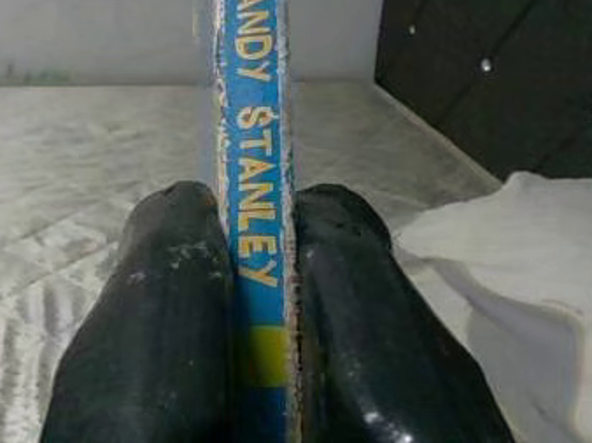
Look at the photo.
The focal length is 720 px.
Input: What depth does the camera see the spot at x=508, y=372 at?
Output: About 673 mm.
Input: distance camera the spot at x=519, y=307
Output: About 678 mm.
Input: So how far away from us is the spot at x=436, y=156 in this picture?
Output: About 1234 mm.
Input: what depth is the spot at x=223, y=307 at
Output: About 70 mm.
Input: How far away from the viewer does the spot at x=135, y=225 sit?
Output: About 86 mm.
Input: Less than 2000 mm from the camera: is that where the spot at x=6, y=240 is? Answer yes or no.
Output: Yes.
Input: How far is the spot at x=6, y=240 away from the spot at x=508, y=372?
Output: About 597 mm.
